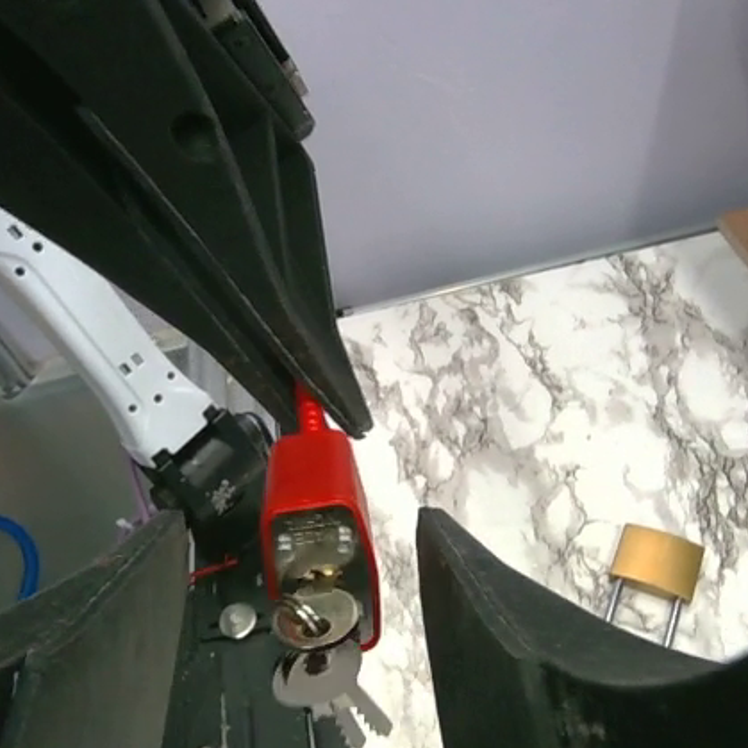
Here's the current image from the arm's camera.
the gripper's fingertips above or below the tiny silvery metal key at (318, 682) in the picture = Above
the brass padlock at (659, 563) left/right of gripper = Right
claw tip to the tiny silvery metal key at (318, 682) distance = 0.04 m
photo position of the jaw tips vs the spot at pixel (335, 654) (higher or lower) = Higher
